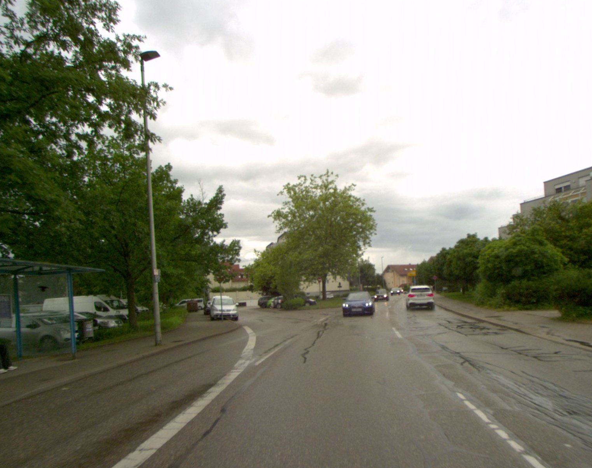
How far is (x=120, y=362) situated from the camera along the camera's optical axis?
29.0 feet

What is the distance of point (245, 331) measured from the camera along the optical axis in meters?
15.9

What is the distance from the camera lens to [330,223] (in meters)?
48.1

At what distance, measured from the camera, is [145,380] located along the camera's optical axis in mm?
7098

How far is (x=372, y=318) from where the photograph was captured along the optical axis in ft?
62.6

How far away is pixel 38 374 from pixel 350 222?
1608 inches

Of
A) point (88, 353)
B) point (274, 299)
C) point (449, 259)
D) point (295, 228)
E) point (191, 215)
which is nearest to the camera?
point (88, 353)

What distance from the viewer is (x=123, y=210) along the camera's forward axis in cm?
1348

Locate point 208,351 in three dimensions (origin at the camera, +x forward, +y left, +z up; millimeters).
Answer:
(10430, 2596, -3523)

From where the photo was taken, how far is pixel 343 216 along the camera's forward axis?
137ft

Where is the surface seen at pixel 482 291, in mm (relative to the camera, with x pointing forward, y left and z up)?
(21918, -12163, -3685)

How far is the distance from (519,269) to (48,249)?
20.9 m

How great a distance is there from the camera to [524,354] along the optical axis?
771 cm

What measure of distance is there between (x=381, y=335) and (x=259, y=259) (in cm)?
3915

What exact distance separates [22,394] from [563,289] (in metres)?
15.3

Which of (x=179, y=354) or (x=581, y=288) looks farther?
(x=581, y=288)

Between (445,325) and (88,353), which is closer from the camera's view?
(88,353)

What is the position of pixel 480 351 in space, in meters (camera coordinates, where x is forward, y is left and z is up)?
(8.18, -4.63, -2.91)

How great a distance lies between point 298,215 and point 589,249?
115 ft

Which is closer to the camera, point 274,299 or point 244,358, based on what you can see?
point 244,358

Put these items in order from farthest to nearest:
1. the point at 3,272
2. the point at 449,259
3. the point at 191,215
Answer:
1. the point at 449,259
2. the point at 191,215
3. the point at 3,272

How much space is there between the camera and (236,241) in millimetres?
19812

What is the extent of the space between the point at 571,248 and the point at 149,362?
26678 millimetres
